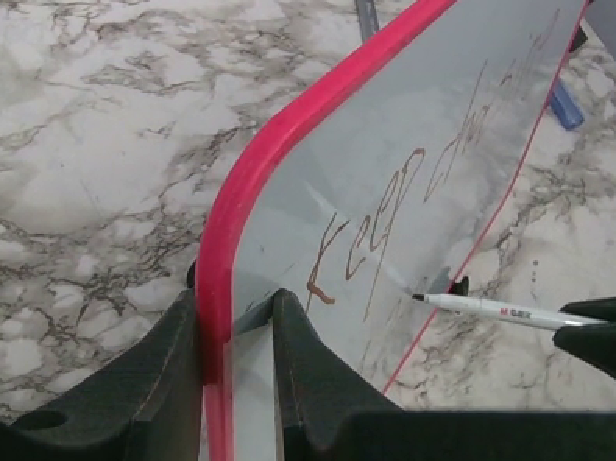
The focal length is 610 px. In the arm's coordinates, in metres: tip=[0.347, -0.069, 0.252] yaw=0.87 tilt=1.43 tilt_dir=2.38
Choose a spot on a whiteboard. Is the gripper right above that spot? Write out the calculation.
Whiteboard: at (367, 190)
Where the gripper would land: (239, 306)
Gap right in the picture ~ 0.034 m
Gap up in the picture ~ 0.038 m
Picture right, in the arm's axes = (cos(yaw), sin(yaw)) = (cos(0.87), sin(0.87)) = (0.645, 0.764)
Picture up, in the arm's axes = (-sin(yaw), cos(yaw)) = (-0.764, 0.645)
Move = gap right * picture right + gap up * picture up = 0.034 * (0.645, 0.764) + 0.038 * (-0.764, 0.645) = (-0.007, 0.050) m
New position = tip + move = (0.347, -0.069) + (-0.007, 0.050) = (0.340, -0.019) m
Distance to move = sqrt((-0.007)**2 + 0.050**2) = 0.050 m
Lined up (within 0.02 m)? 0.050 >= 0.02, so no
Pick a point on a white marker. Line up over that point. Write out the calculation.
White marker: at (496, 310)
Where the gripper would land: (239, 306)
Gap right in the picture ~ 0.178 m
Gap up in the picture ~ 0.068 m
Picture right, in the arm's axes = (cos(yaw), sin(yaw)) = (cos(0.87), sin(0.87)) = (0.645, 0.764)
Picture up, in the arm's axes = (-sin(yaw), cos(yaw)) = (-0.764, 0.645)
Move = gap right * picture right + gap up * picture up = 0.178 * (0.645, 0.764) + 0.068 * (-0.764, 0.645) = (0.063, 0.180) m
New position = tip + move = (0.347, -0.069) + (0.063, 0.180) = (0.410, 0.111) m
Distance to move = sqrt(0.063**2 + 0.180**2) = 0.191 m
Lined up already (within 0.02 m)? 0.191 >= 0.02, so no
